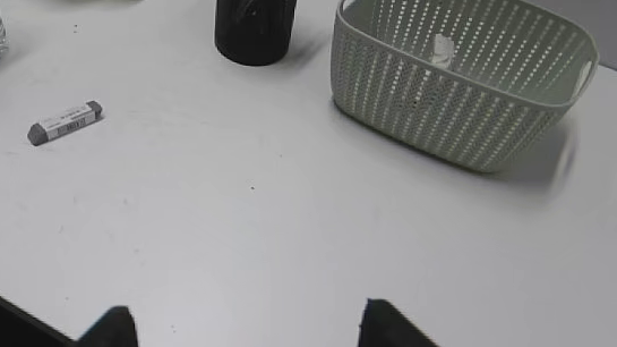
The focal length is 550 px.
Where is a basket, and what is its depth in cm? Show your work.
Pixel: (472, 103)
Endpoints: (336, 20), (564, 113)
Size in pixels = sqrt((564 - 336)^2 + (113 - 20)^2) = 246 px
True size: about 18.5 cm
Distance = focal length * true size / size in pixels = 550 * 18.5 / 246 = 41.4 cm
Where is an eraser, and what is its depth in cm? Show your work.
Pixel: (49, 129)
Endpoints: (28, 138), (101, 107)
Size in pixels = sqrt((101 - 28)^2 + (138 - 107)^2) = 79 px
True size: about 6.4 cm
Distance = focal length * true size / size in pixels = 550 * 6.4 / 79 = 44.6 cm
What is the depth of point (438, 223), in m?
0.44
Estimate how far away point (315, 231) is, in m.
0.42
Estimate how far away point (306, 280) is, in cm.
39.5
